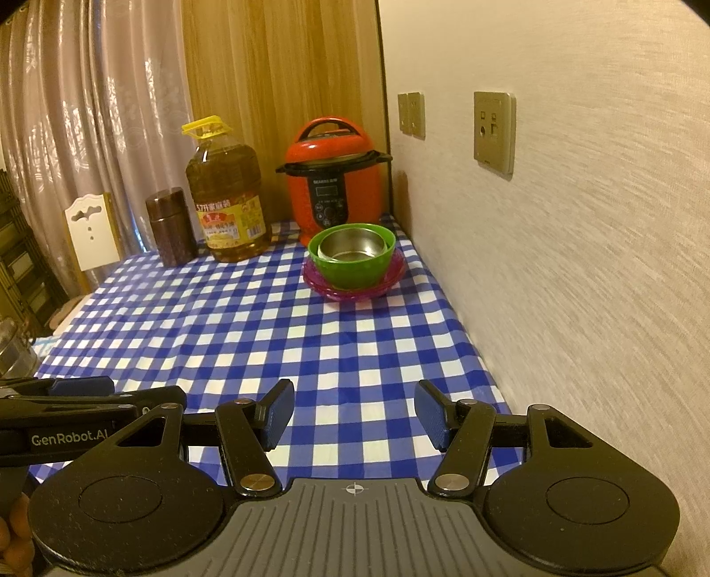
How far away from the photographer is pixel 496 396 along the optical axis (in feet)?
1.236

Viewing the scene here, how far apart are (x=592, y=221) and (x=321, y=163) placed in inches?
22.11

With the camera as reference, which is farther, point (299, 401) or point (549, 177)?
point (299, 401)

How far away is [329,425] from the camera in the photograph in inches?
14.76

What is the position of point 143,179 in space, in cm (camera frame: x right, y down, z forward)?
(-122.3, -73.6, 153.6)

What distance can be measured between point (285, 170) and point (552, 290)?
60.2 centimetres

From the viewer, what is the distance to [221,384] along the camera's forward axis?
1.461ft

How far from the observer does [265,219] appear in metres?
0.774

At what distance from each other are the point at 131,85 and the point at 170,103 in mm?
305

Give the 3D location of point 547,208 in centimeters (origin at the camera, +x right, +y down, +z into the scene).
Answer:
(17.1, -8.6, 24.9)

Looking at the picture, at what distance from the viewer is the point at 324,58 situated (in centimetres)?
67.5

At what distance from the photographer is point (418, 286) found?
1.980ft

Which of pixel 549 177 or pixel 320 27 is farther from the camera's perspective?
pixel 320 27

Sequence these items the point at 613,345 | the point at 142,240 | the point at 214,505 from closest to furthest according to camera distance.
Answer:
the point at 214,505 < the point at 613,345 < the point at 142,240

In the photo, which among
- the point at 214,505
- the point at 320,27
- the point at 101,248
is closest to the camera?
the point at 214,505

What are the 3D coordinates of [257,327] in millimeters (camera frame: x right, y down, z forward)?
(-165, 37, 552)

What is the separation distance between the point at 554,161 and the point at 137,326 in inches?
29.00

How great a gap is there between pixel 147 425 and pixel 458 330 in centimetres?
47.0

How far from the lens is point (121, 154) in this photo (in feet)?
4.578

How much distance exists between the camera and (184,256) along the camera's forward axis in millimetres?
808

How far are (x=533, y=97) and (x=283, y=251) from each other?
662 mm

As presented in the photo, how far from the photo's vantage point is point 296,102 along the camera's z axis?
2.421 feet

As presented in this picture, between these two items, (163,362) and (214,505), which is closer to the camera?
(214,505)
